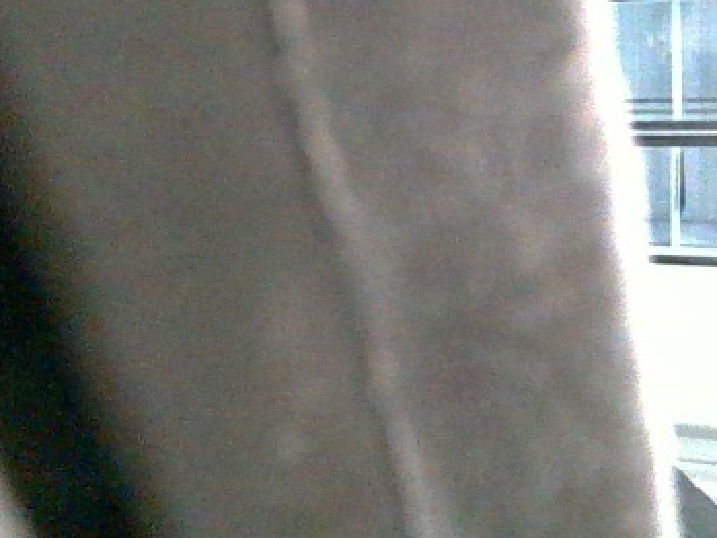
Measured in 3D, the distance from the surface at 9,477 to the surface at 208,56 is 3.9 cm.
The estimated distance from the surface at 165,97 to the surface at 136,77 is 0.2 cm.
The distance between the lens and the surface at 23,536 is 7.1 cm.
The camera is separated from the surface at 165,97 by 5.6 cm.
The surface at 48,148 lies at roughly 5.8 cm from the camera.
